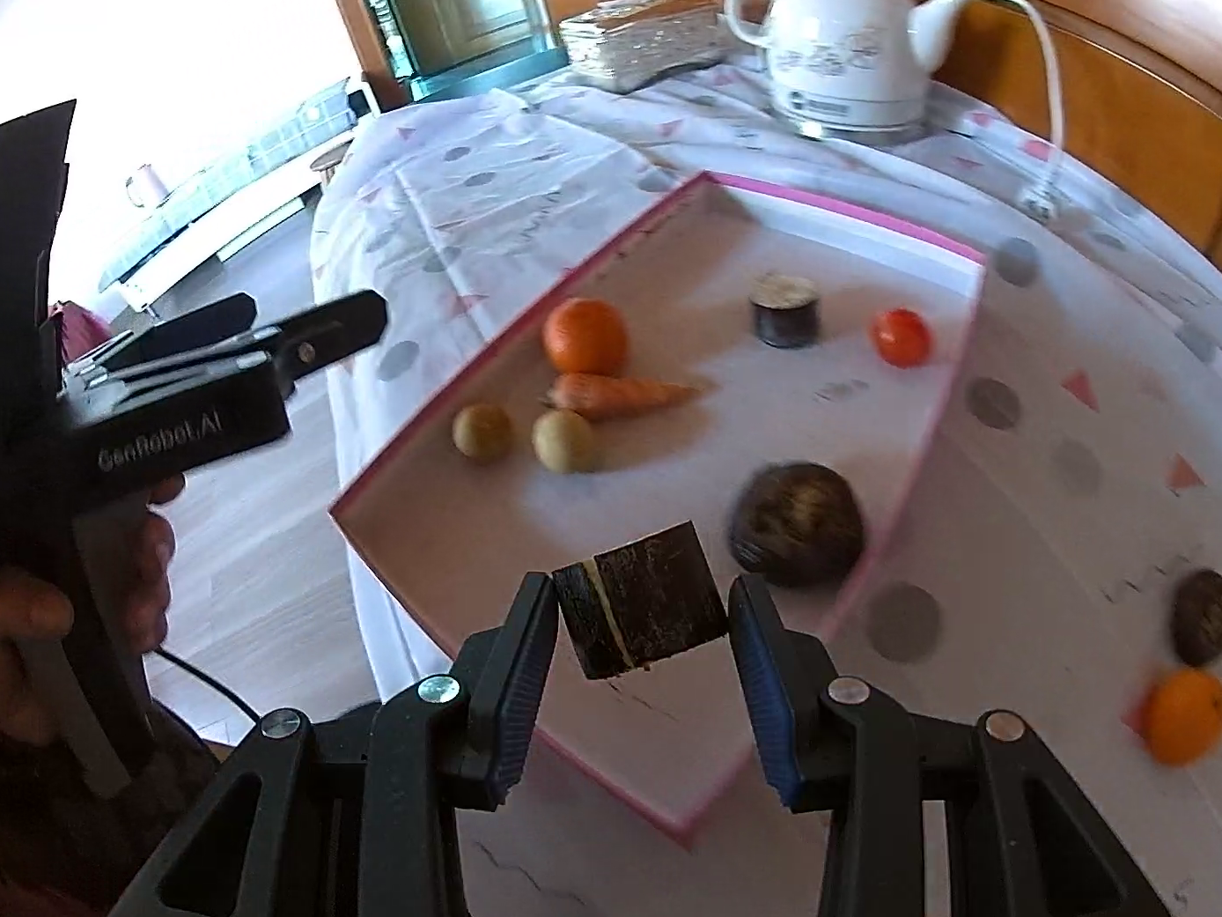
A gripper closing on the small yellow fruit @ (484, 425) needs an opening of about 2.7 centimeters.
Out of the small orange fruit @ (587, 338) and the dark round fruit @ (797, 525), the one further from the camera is the small orange fruit.
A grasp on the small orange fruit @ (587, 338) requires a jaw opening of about 3.9 centimeters.
